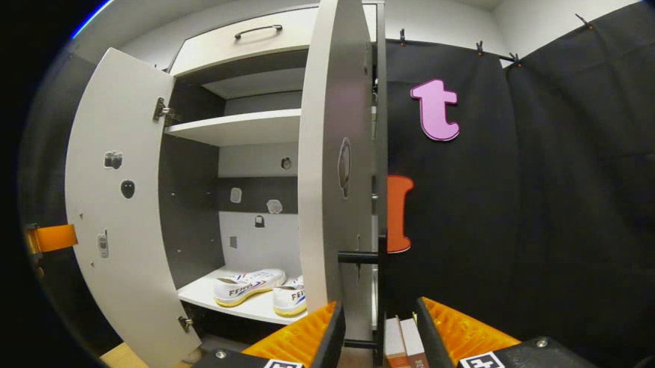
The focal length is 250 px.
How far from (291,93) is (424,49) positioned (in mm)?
577

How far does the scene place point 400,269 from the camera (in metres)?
0.740

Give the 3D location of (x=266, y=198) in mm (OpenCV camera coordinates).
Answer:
(-190, 51, 723)

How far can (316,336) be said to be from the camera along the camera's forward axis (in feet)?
0.295

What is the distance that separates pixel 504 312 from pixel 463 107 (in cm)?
100.6

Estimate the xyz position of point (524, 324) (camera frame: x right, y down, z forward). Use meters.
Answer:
(0.764, 0.667, 0.543)

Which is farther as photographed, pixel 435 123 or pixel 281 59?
pixel 435 123

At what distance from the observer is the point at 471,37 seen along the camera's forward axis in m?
1.117

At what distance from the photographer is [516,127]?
748 millimetres

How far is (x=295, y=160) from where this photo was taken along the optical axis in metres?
0.710

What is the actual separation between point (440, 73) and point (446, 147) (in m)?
0.345

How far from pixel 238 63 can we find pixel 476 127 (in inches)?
31.96

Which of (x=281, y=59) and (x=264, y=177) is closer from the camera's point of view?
(x=281, y=59)

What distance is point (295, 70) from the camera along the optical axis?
0.539 metres

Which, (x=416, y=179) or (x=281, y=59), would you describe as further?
(x=416, y=179)

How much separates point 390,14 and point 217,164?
150.0cm

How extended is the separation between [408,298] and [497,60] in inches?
48.01

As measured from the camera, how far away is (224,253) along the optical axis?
74.0 cm

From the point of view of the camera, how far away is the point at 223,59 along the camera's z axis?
1.432ft

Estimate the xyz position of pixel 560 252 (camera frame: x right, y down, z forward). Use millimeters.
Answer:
(799, 279, 497)

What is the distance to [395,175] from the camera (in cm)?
75.6
